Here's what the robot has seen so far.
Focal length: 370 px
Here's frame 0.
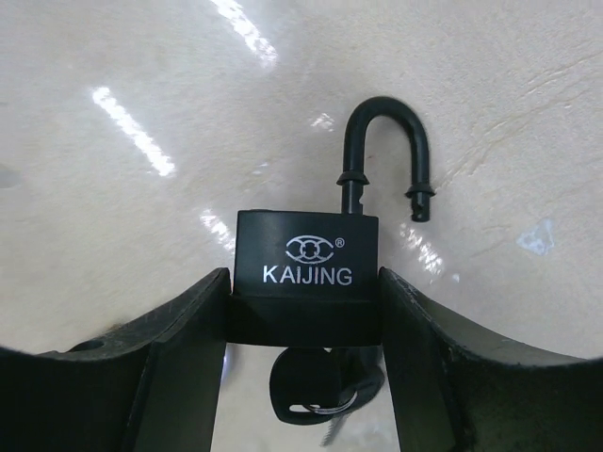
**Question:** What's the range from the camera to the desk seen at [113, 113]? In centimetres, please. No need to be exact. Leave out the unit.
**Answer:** 18

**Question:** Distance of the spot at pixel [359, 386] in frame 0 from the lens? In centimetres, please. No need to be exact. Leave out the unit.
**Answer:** 14

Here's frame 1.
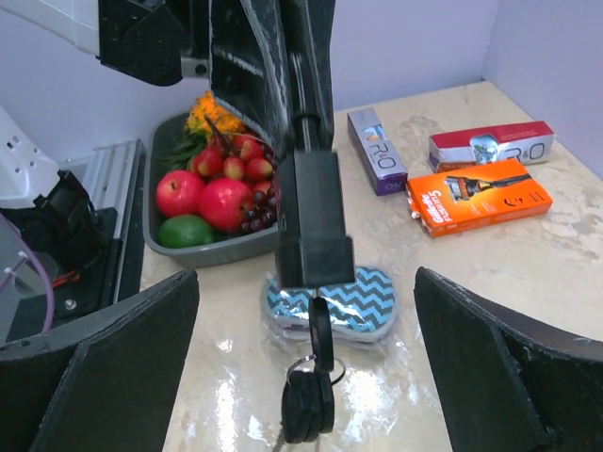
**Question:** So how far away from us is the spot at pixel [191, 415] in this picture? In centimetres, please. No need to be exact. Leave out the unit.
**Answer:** 40

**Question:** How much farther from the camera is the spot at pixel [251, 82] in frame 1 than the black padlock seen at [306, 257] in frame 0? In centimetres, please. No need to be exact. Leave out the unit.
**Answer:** 5

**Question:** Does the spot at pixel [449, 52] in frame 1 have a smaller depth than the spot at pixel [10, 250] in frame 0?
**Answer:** No

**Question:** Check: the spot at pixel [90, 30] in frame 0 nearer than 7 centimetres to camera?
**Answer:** No

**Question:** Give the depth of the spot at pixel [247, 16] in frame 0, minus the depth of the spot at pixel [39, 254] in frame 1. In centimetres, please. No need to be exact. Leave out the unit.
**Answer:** -34

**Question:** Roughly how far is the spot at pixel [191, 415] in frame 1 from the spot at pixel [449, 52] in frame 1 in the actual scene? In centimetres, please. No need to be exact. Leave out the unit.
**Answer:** 78

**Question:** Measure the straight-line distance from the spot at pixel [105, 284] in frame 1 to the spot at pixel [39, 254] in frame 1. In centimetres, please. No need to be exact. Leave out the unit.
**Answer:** 10

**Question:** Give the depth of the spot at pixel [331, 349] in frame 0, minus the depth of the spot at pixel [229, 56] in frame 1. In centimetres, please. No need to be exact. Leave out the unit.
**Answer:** -4

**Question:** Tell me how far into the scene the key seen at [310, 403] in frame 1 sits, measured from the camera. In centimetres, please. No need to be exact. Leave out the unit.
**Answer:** 14

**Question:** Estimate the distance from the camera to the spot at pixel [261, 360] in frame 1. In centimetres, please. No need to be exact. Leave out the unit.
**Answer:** 43

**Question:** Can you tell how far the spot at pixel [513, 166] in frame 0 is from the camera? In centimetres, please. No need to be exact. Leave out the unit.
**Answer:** 17

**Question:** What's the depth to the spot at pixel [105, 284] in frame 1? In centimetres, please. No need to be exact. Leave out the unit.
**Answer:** 51

